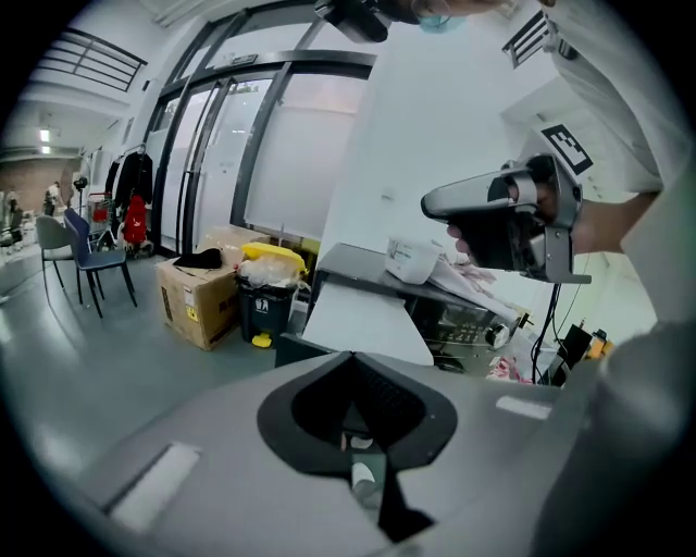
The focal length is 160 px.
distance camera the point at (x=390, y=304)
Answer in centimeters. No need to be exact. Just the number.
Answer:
32
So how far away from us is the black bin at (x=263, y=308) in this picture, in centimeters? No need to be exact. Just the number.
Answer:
92
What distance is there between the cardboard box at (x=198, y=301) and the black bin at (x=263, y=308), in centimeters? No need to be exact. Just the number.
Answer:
38
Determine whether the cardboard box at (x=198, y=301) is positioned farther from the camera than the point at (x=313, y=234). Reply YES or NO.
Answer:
NO
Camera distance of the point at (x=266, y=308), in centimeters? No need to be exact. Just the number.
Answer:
92
